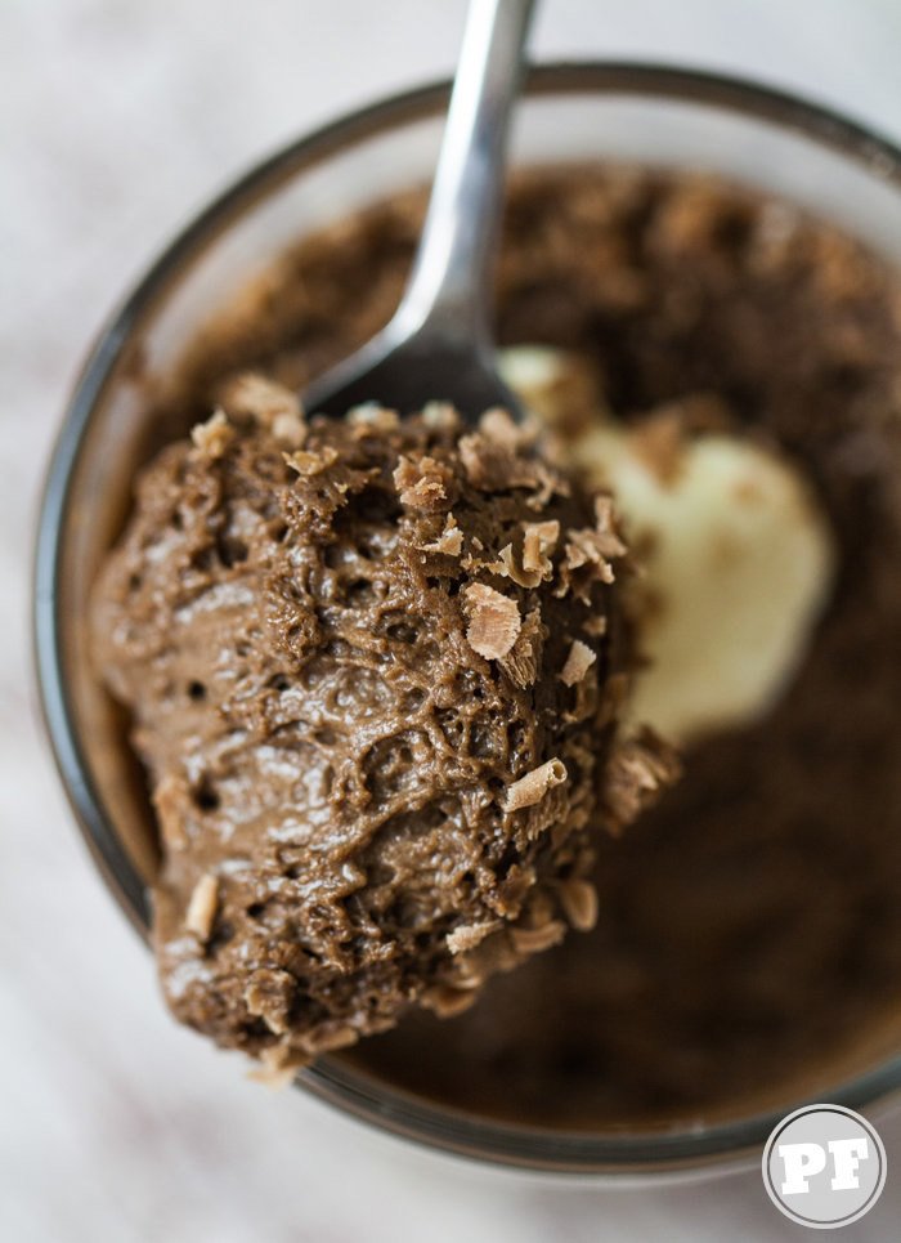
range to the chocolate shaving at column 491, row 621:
146 mm
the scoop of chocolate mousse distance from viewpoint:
149 mm
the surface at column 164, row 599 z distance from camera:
159 mm
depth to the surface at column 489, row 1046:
201 mm
